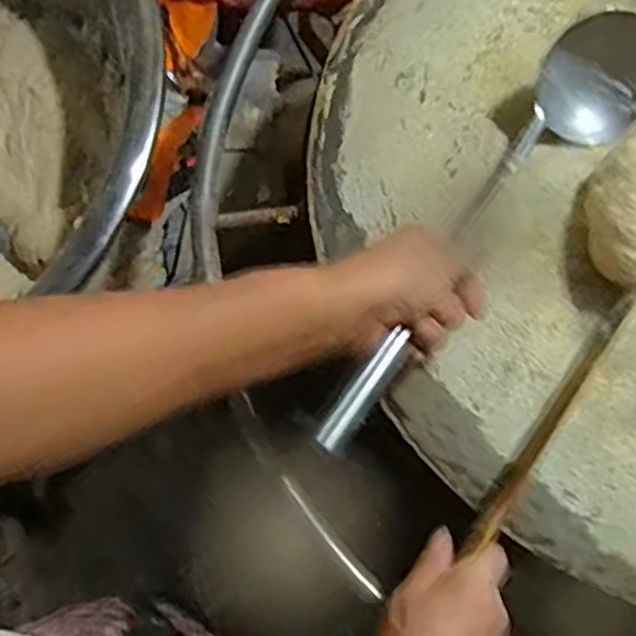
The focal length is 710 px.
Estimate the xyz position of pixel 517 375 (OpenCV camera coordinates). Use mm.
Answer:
(138, 39, 479)

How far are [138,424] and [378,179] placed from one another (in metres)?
0.273

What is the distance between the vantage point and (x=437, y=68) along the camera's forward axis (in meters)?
0.551

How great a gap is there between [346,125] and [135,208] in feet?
0.976

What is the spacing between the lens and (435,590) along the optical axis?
1.292 feet

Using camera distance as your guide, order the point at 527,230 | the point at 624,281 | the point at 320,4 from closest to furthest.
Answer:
the point at 624,281 < the point at 527,230 < the point at 320,4

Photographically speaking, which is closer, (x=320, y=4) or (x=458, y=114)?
(x=458, y=114)

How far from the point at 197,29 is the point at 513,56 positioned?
40.1cm

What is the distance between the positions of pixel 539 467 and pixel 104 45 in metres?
0.638

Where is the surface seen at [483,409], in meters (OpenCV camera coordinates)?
(0.113, 0.062, 0.475)

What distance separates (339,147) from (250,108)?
273 mm

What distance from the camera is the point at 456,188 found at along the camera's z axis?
20.52 inches

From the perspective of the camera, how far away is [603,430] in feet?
1.526

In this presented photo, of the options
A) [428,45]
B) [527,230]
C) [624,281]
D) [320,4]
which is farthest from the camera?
[320,4]

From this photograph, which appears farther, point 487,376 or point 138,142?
point 138,142

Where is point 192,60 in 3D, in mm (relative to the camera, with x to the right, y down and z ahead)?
(-136, -281, 799)

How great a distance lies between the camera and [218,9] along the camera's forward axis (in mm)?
796

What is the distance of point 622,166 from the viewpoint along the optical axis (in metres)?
0.463

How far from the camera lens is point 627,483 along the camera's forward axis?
45.5cm

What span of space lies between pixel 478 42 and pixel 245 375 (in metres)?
0.346

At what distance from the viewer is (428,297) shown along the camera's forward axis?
15.56 inches

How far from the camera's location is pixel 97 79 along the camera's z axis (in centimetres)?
80.6

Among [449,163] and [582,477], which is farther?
[449,163]
